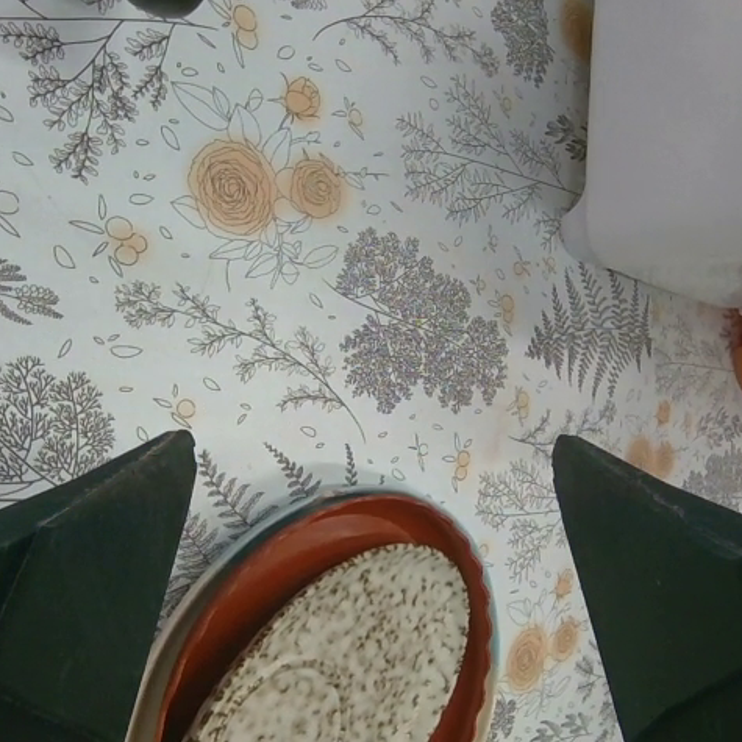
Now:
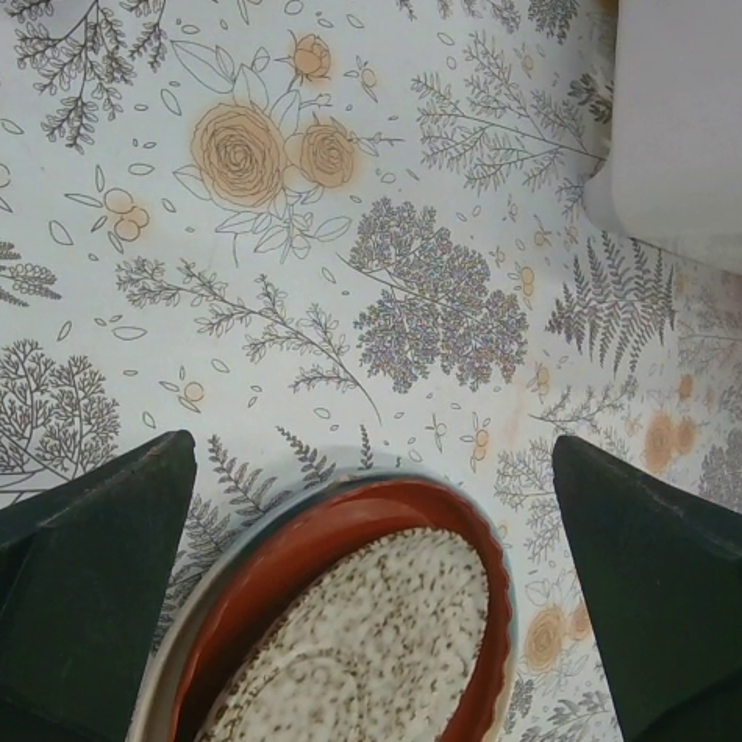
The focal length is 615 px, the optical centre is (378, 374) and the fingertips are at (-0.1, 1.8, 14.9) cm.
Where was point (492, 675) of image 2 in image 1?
[474, 691]
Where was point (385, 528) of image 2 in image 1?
[368, 543]
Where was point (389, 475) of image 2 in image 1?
[373, 491]
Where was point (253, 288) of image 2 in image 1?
[244, 311]
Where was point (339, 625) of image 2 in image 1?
[323, 637]
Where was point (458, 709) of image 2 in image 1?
[439, 725]
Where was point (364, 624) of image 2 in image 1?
[347, 636]
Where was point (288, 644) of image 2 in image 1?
[272, 654]
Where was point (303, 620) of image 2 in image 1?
[288, 631]
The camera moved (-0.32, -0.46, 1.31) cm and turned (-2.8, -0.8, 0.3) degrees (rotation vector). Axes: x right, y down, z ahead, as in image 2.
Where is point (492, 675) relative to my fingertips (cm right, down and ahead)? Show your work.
In image 1: (474, 691)
Lens distortion: small
Corrected for the turn = (474, 691) rotated by (2.8, 0.8, -0.3) degrees = (482, 654)
Disparity in y = 654 - 675 = -21 px
Pixels from centre = 654 - 374 = 280 px
Depth = (focal length * move down - pixels from centre * move ahead) / disparity = (615 * (-0.46) - 280 * 1.31) / (-21) = (-282.9 - 366.8) / (-21) = -649.7 / (-21) = 30.9 cm
Right of the camera = (x - centre x) * depth / focal length = (492 - 378) * 30.9 / 615 = 5.7 cm
Down from the camera = (y - centre y) * depth / focal length = (675 - 374) * 30.9 / 615 = 15.1 cm
Offset = (right, down, depth) - fingertips = (5.7, 15.1, 30.9) - (-0.1, 1.8, 14.9) = (5.8, 13.3, 16.0) cm
Is that point where the fingertips would close? no
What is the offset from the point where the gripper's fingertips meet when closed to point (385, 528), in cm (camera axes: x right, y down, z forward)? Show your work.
In image 1: (368, 543)
Lens distortion: small
Corrected for the turn = (368, 543) rotated by (2.8, 0.8, -0.3) degrees = (377, 511)
Disparity in y = 511 - 528 = -17 px
Pixels from centre = 511 - 374 = 137 px
Depth = (focal length * move down - pixels from centre * move ahead) / disparity = (615 * (-0.46) - 137 * 1.31) / (-17) = (-282.9 - 179.47) / (-17) = -462.37 / (-17) = 27.2 cm
Right of the camera = (x - centre x) * depth / focal length = (385 - 378) * 27.2 / 615 = 0.3 cm
Down from the camera = (y - centre y) * depth / focal length = (528 - 374) * 27.2 / 615 = 6.8 cm
Offset = (right, down, depth) - fingertips = (0.3, 6.8, 27.2) - (-0.1, 1.8, 14.9) = (0.4, 5.0, 12.3) cm
Is that point where the fingertips would close? no
